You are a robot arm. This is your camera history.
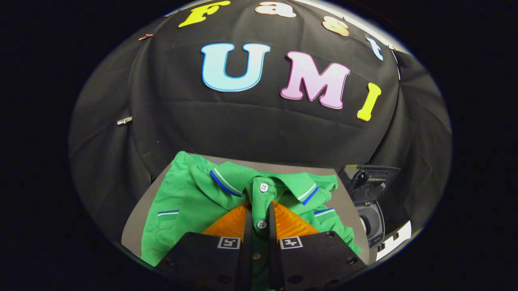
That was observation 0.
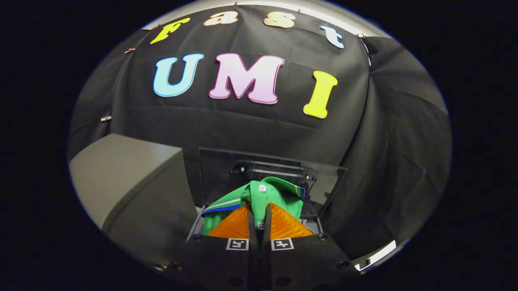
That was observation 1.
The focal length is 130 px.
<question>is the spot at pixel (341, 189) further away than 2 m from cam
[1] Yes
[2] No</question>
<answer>2</answer>
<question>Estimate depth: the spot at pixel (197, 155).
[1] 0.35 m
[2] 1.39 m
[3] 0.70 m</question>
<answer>3</answer>
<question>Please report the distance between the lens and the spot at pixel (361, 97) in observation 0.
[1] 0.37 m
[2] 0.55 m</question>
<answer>2</answer>
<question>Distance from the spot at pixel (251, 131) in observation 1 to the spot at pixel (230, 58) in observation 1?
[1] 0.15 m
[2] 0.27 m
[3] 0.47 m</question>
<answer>3</answer>
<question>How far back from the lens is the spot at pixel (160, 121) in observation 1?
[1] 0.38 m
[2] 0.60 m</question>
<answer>2</answer>
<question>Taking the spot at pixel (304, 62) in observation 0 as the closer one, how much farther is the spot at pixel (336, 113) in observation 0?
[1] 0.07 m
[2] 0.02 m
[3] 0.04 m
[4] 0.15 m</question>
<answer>4</answer>
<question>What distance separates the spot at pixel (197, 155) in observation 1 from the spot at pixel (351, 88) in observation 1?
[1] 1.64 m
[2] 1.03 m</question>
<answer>2</answer>
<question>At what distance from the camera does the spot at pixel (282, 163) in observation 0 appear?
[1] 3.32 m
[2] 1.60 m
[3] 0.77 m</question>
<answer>3</answer>
